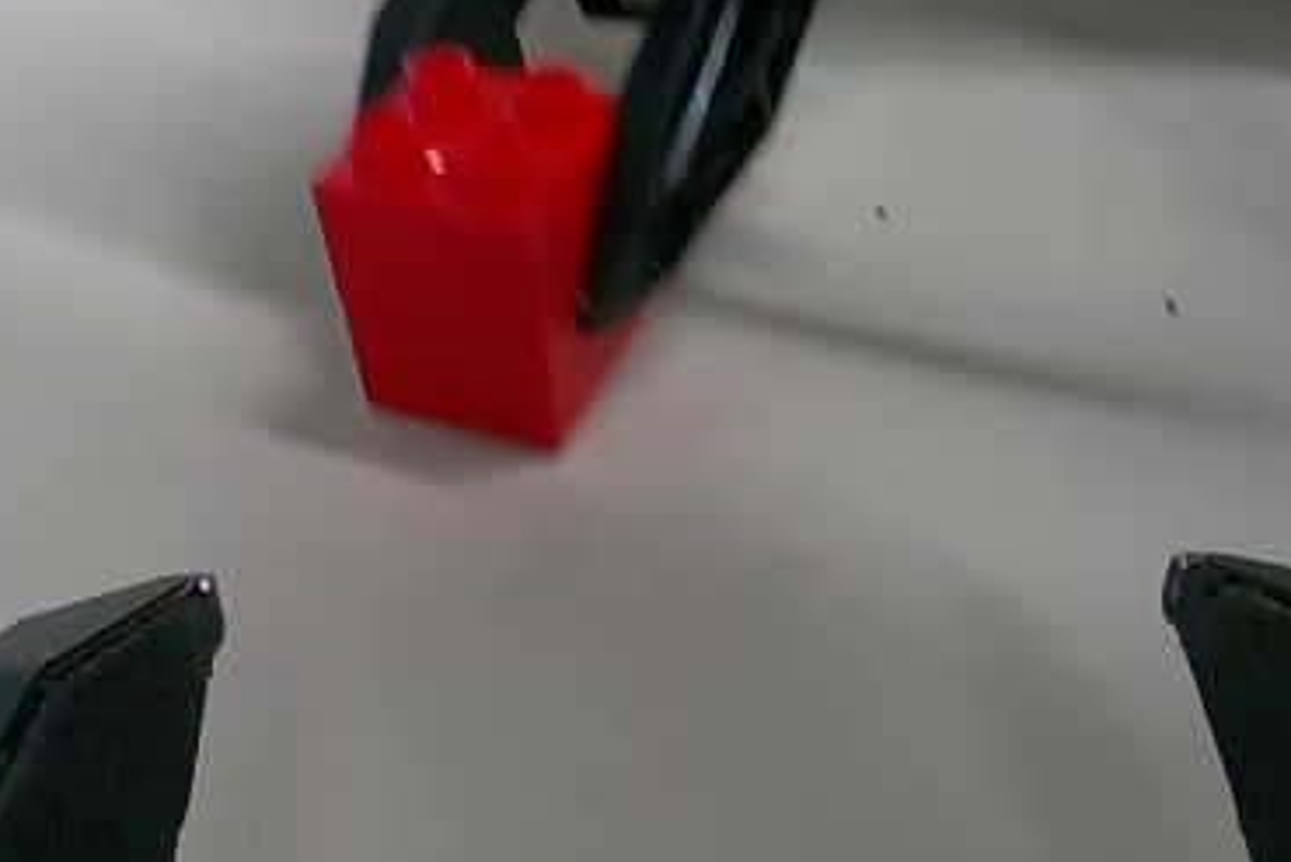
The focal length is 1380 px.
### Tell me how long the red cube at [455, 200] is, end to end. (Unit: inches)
approximately 2.0 inches

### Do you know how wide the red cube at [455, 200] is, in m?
approximately 0.034 metres

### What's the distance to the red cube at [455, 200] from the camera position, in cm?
approximately 17.0 centimetres

